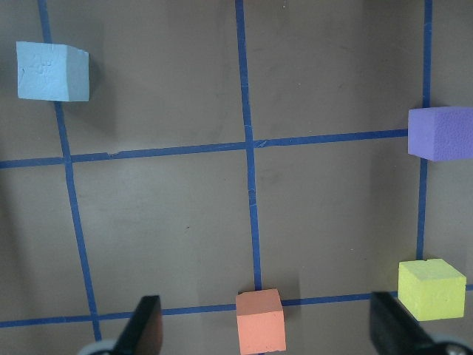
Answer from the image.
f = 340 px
In 3D, how far are the fingertips from the orange cube located at (x=260, y=316)? Reply in plain English.
It's 30.9 cm.

